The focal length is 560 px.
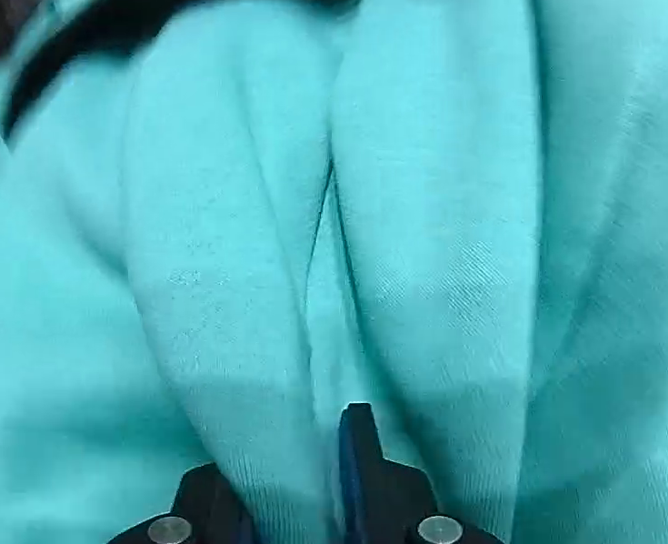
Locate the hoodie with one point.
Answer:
(471, 209)

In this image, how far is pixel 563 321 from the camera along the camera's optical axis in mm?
108

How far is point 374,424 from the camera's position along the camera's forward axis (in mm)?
101

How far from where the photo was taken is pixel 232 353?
0.098 m

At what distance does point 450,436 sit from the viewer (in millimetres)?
97

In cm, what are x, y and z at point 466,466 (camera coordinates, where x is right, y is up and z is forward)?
(2.4, -3.5, 9.5)

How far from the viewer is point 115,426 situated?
4.34 inches

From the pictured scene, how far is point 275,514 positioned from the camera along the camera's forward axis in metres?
0.088

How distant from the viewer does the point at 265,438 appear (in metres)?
0.092

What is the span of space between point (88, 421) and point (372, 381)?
2.42 inches

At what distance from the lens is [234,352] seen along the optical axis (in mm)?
98

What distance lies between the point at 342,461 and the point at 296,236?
0.157 ft

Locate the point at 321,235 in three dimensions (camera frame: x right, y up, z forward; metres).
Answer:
(-0.003, 0.008, 0.123)

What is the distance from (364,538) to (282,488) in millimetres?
18
